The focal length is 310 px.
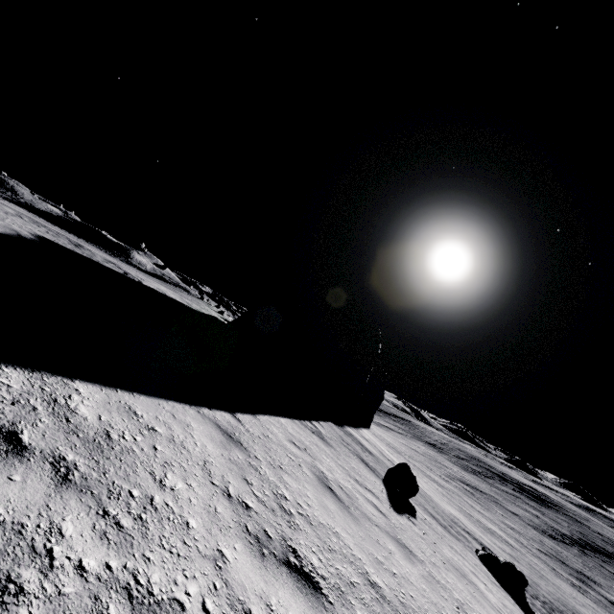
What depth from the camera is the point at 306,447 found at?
25.0 feet

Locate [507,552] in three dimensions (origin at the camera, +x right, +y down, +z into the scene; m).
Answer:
(12.15, 14.82, 18.56)

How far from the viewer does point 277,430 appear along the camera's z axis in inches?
283

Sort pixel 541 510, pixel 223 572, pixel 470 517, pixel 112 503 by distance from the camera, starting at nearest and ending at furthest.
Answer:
1. pixel 112 503
2. pixel 223 572
3. pixel 470 517
4. pixel 541 510

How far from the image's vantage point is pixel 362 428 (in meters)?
25.0

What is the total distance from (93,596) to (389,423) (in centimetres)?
7181

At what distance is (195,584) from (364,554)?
10.8 ft

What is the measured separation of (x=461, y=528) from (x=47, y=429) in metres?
20.1

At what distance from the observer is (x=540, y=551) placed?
2531 cm

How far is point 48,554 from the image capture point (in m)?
1.64

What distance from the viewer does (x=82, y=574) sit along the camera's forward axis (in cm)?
167

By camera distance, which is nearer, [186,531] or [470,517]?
[186,531]

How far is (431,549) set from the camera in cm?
719

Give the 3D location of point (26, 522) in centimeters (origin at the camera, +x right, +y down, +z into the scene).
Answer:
(-155, 119, 170)

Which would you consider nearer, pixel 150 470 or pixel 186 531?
pixel 186 531

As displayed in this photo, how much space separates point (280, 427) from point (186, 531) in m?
5.28

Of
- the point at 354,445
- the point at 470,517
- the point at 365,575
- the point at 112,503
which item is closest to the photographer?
the point at 112,503

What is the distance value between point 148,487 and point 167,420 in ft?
4.35

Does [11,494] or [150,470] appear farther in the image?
[150,470]

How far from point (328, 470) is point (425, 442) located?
6021 cm

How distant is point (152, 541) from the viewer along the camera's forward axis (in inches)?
85.2

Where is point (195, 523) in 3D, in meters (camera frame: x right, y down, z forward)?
(-0.96, 1.85, 2.63)

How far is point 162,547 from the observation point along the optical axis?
7.17 feet
